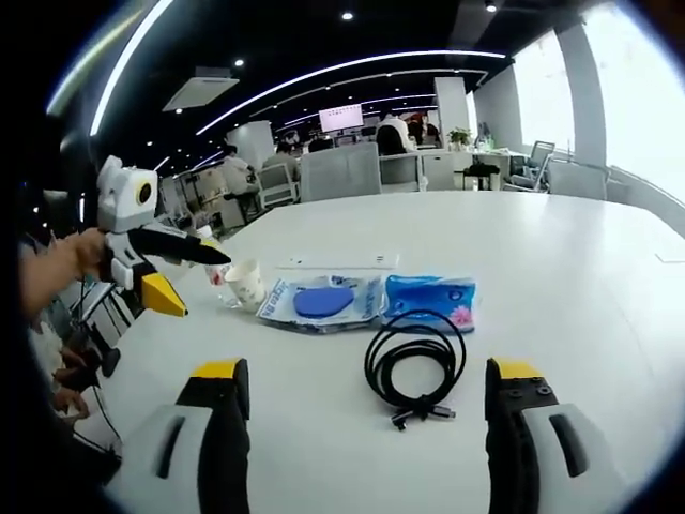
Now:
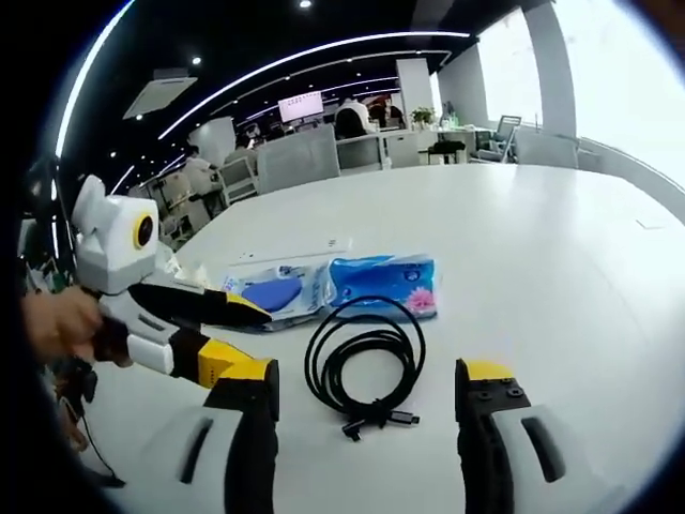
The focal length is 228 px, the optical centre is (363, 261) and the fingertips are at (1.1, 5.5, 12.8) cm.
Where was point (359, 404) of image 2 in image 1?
[406, 398]
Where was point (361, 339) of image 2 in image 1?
[410, 346]
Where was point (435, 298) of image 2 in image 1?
[472, 316]
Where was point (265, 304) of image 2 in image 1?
[319, 309]
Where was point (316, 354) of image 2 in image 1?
[373, 356]
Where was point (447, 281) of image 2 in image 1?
[486, 303]
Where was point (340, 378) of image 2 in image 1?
[390, 377]
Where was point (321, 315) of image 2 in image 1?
[374, 323]
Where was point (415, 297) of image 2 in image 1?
[457, 313]
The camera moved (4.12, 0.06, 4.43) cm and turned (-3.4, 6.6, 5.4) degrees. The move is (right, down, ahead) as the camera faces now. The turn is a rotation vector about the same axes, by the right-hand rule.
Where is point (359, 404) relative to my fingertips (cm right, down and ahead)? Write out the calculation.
Match in image 1: (406, 398)
Lens distortion: too large to triangulate
Depth ≈ 17.6 cm
Right of the camera ≈ -0.4 cm
Down from the camera ≈ 12.9 cm
Offset = (right, down, depth) - fingertips = (-0.4, 12.9, 17.6) - (1.1, 5.5, 12.8) = (-1.5, 7.4, 4.8) cm
Is that point where the fingertips would close? no
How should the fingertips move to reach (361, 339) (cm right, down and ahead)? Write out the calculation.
Match in image 1: (410, 346)
Lens distortion: too large to triangulate
Depth ≈ 25.3 cm
Right of the camera ≈ -0.2 cm
Down from the camera ≈ 9.1 cm
Offset = (right, down, depth) - fingertips = (-0.2, 9.1, 25.3) - (1.1, 5.5, 12.8) = (-1.3, 3.6, 12.5) cm
Is that point where the fingertips would close? no
